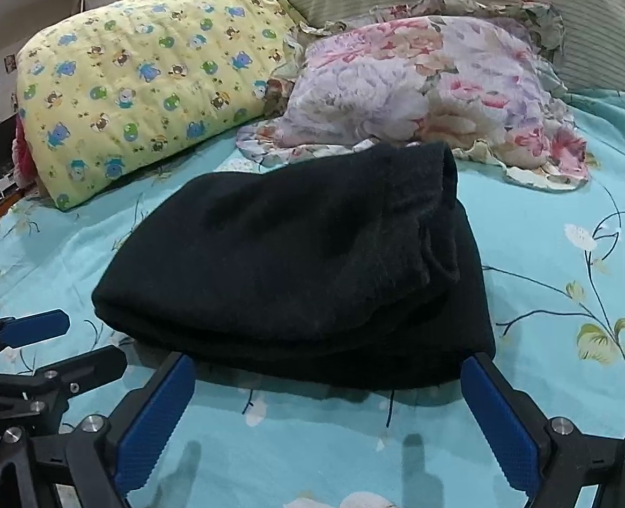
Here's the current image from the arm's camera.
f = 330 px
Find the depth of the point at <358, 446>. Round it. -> Looks like 6 in.
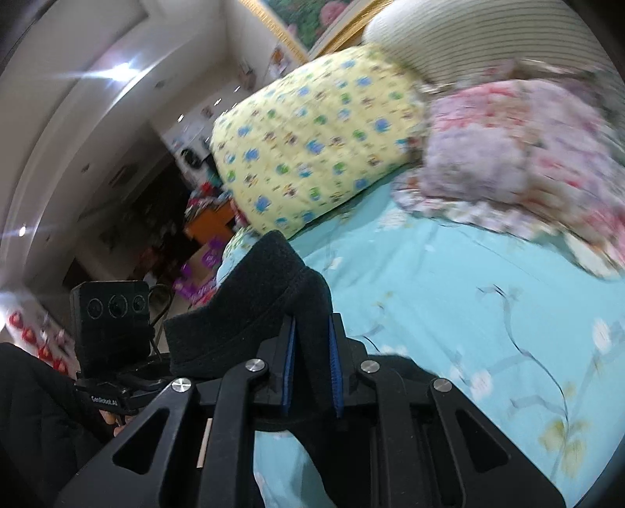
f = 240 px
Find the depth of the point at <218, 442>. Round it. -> Looks like 2 in.
